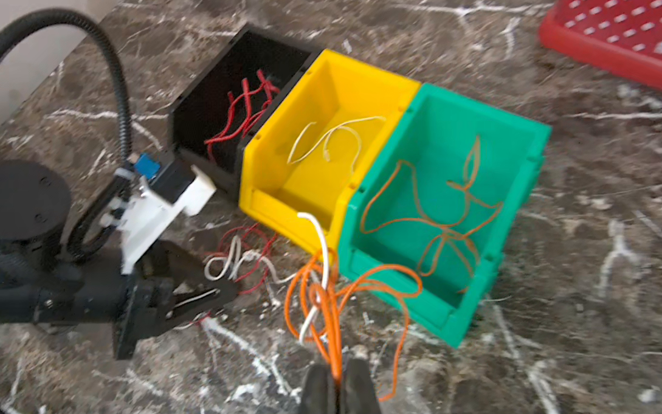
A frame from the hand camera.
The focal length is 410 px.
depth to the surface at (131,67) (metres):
0.62
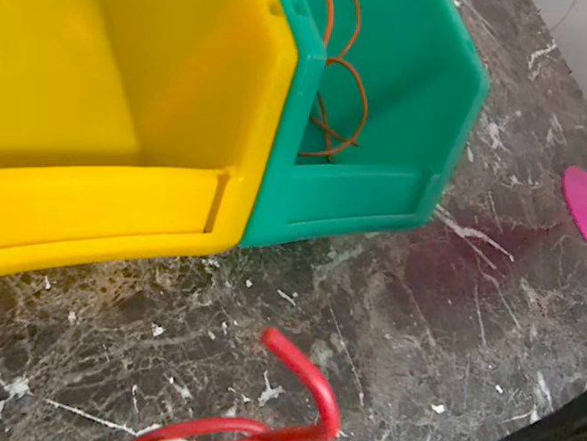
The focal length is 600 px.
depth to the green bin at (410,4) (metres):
0.29
